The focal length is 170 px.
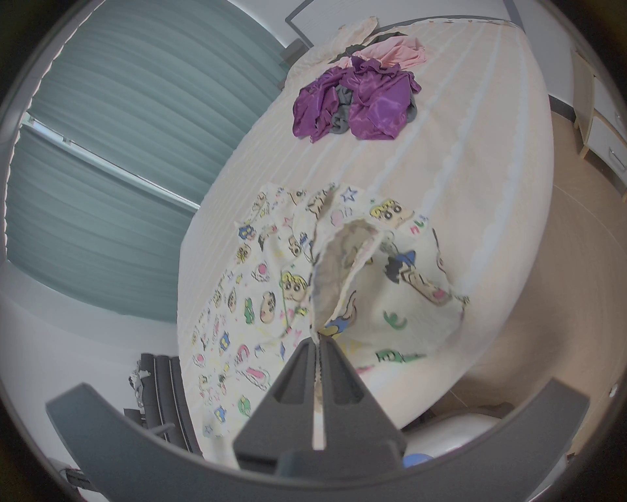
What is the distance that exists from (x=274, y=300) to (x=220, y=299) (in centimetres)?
21.8

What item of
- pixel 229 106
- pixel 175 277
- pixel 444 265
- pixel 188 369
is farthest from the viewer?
pixel 175 277

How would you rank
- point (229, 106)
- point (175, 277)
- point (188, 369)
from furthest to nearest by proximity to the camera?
point (175, 277) → point (229, 106) → point (188, 369)

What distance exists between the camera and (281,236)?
0.287 m

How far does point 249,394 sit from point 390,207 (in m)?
0.333

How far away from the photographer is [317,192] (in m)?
0.241

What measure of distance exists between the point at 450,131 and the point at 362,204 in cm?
16.9

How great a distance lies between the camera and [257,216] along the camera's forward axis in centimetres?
39.4

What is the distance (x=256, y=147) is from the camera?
2.172ft

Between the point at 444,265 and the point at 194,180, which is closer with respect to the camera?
the point at 444,265

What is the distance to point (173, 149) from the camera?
1.009m

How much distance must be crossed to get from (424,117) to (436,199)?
0.540 ft

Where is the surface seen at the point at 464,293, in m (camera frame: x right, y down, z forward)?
(0.133, 0.037, 0.115)

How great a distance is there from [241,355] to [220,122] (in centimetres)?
168.9

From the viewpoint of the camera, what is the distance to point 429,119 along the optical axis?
0.608ft

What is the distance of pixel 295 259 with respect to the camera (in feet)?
0.828

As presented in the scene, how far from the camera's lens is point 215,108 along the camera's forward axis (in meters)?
1.025

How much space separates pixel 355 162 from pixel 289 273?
0.203 m

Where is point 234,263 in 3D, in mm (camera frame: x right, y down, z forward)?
(-193, 30, 389)

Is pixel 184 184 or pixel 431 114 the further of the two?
pixel 184 184

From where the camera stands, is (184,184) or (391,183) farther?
(184,184)

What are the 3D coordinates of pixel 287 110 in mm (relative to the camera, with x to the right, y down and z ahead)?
(-114, -627, 614)

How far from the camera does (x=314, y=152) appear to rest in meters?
0.339
